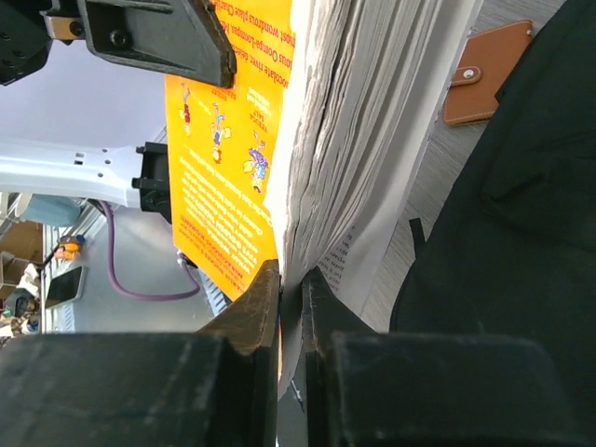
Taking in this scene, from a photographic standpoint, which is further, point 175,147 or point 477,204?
point 477,204

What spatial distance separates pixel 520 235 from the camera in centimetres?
27.0

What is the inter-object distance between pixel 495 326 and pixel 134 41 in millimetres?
286

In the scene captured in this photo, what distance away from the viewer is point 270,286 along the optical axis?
10.9 cm

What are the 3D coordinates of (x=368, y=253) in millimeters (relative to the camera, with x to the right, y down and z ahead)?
(24, 11, 129)

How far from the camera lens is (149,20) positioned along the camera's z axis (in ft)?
0.49

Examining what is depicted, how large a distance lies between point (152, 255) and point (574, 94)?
610mm

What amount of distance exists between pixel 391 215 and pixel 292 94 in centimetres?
5.0

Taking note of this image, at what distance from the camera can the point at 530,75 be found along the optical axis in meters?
0.30

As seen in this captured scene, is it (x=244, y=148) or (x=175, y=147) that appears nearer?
(x=244, y=148)

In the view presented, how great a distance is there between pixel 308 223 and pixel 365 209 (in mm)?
22

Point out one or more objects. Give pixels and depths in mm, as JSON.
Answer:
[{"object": "brown wallet", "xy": [484, 84], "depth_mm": 361}]

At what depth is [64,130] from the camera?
662 millimetres

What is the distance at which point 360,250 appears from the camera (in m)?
0.13

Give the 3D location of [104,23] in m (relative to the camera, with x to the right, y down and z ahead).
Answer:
(-0.085, -0.087, 0.158)

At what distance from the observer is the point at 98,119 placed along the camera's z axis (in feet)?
2.22

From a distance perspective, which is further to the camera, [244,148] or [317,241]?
[244,148]

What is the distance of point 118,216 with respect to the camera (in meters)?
0.76
